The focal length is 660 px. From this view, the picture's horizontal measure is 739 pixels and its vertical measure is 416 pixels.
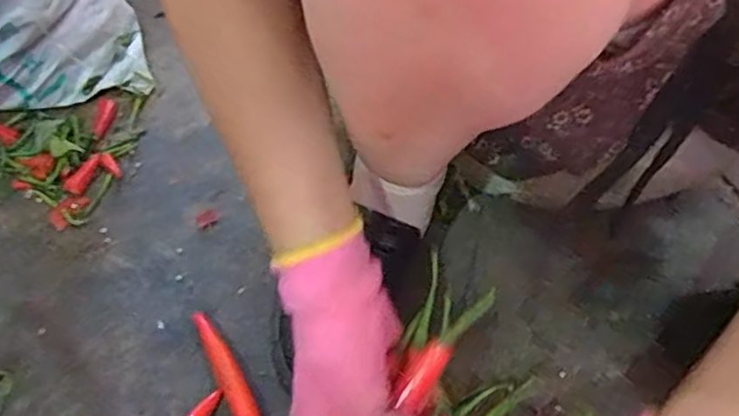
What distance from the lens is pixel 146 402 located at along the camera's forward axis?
0.49 m

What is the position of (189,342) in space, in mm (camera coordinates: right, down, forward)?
(-144, 107, 518)

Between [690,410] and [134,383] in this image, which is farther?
[134,383]

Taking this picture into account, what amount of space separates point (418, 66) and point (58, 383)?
400 mm

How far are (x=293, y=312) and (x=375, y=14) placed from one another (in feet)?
0.68

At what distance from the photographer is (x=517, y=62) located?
0.823 ft

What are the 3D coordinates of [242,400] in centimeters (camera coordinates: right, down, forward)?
(-9.6, 14.5, 49.5)

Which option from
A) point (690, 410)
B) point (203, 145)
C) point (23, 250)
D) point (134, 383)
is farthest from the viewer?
point (203, 145)

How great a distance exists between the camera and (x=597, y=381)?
52.3cm

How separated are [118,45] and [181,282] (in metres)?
0.27

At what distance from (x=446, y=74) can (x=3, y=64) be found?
1.576 ft

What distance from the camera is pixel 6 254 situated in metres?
0.55

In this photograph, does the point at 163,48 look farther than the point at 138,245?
Yes

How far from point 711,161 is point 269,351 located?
1.270ft

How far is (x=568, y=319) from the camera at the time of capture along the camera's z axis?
1.807 feet

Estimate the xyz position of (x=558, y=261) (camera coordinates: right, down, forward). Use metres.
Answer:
(0.153, 0.043, 0.573)

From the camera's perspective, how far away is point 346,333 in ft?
1.22

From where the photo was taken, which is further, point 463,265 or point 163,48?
point 163,48

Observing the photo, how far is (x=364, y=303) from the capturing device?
38.0cm

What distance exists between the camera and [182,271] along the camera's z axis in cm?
54.9

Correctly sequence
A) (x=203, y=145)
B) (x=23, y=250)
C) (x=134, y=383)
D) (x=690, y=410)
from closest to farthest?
(x=690, y=410)
(x=134, y=383)
(x=23, y=250)
(x=203, y=145)

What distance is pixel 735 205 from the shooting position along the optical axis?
1.992 feet

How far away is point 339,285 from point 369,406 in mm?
67
